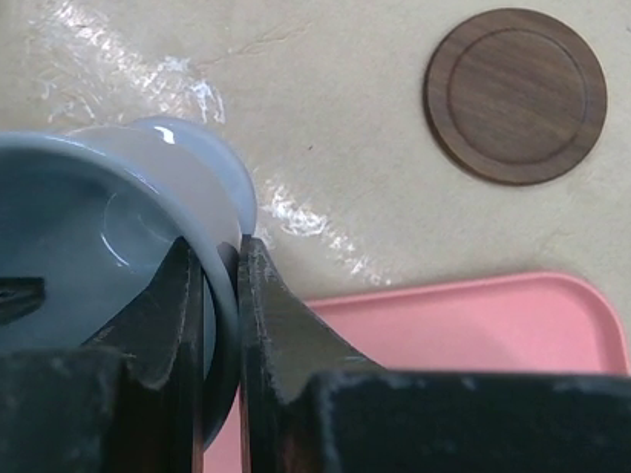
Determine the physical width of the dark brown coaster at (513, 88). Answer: 88 mm
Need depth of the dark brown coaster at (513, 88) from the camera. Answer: 298 mm
